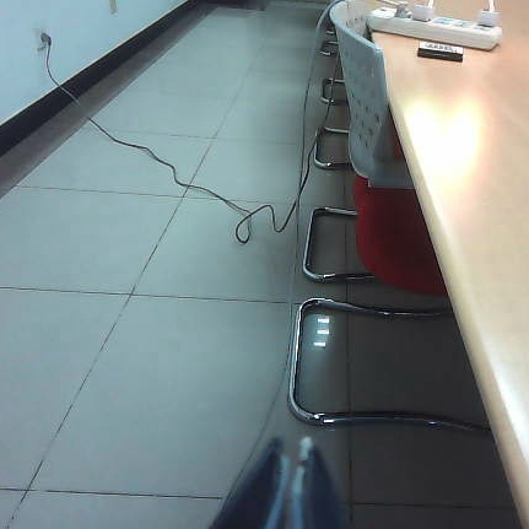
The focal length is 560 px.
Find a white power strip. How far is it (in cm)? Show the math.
Position in the image: (462, 32)
Edge pixels: (370, 17), (499, 39)
Size in the image = sqrt((499 - 370)^2 + (39 - 17)^2) = 131 px
Actual size ≈ 27.5 cm
Distance = focal length * actual size / size in the image = 560 * 27.5 / 131 = 117.6 cm
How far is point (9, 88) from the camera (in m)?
2.315
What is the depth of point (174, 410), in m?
1.260
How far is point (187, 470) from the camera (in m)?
1.133
